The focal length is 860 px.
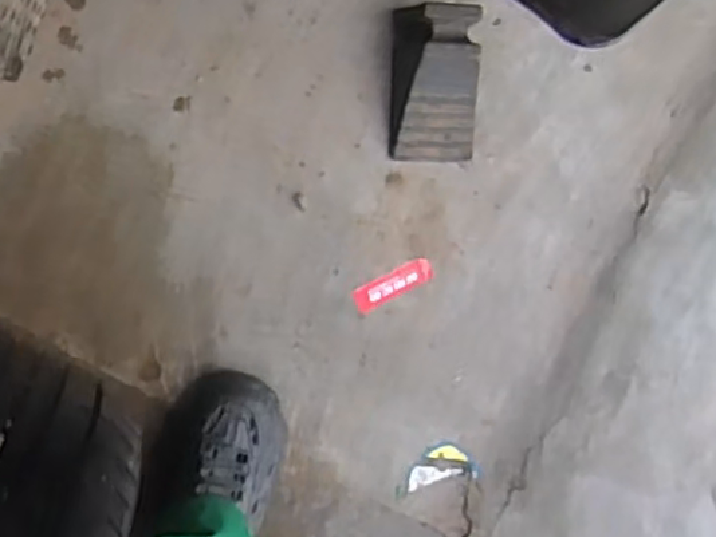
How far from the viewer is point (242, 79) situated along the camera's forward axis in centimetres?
90.4

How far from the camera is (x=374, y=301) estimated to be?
3.202 feet

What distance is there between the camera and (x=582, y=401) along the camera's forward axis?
102.7 cm

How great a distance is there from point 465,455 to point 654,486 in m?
0.224

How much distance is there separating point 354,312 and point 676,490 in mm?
430

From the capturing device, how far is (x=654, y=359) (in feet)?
3.386

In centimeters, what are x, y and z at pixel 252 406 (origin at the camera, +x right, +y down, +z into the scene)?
(-11.3, 14.4, 92.7)

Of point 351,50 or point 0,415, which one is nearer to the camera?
point 0,415

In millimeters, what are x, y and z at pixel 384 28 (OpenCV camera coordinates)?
(29, -266, 926)

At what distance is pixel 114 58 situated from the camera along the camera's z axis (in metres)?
0.870

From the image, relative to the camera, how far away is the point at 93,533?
510 mm

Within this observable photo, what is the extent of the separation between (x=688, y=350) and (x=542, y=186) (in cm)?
25.4

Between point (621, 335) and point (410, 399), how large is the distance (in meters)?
0.255

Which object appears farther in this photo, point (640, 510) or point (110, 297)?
point (640, 510)

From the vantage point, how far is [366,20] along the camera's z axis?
923 millimetres

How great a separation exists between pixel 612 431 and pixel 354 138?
0.450 meters

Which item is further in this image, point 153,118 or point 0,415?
point 153,118

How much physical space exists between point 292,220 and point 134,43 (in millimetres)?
256

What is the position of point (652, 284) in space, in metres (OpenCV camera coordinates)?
(0.340, 0.015, 1.030)

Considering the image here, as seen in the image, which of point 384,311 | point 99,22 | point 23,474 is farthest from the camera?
point 384,311

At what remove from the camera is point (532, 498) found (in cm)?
103.2

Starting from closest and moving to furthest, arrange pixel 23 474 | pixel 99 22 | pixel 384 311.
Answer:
pixel 23 474, pixel 99 22, pixel 384 311

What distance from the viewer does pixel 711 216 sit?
3.373 feet
